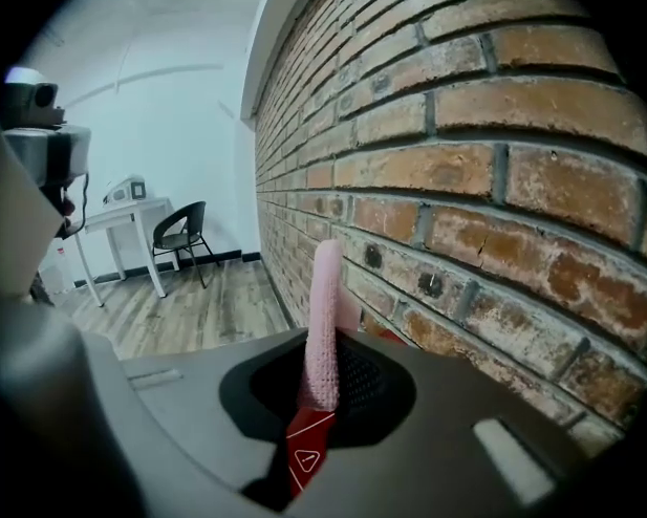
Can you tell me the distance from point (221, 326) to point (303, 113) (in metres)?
1.069

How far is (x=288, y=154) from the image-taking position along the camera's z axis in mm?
452

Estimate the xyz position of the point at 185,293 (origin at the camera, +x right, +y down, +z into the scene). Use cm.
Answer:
(-112.9, 29.1, 104.4)

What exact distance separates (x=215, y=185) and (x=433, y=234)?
69.39 inches

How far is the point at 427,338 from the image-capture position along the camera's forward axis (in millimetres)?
158

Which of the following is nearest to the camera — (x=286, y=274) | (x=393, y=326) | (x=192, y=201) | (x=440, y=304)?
(x=440, y=304)

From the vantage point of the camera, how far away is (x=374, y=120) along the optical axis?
160 mm

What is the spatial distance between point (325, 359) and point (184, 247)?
1565 mm

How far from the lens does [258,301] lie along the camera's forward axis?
41.03 inches

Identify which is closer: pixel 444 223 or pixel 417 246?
pixel 444 223

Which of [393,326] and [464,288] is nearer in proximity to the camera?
[464,288]

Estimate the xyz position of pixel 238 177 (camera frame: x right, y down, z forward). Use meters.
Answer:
(-0.819, -0.776, 1.308)

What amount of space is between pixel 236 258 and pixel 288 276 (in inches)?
51.13

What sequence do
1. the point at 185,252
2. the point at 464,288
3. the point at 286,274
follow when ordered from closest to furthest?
the point at 464,288 < the point at 286,274 < the point at 185,252

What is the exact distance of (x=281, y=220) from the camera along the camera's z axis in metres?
0.642

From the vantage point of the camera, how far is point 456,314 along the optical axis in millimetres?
126

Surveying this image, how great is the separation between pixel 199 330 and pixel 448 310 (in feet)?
3.638

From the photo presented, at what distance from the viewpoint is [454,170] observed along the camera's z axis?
10.5cm

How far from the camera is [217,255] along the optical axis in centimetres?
154.7

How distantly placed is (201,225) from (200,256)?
1.522 ft

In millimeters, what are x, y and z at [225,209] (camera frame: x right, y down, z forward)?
(-979, -492, 1397)

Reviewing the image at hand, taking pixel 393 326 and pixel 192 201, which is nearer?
pixel 393 326

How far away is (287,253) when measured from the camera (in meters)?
0.635
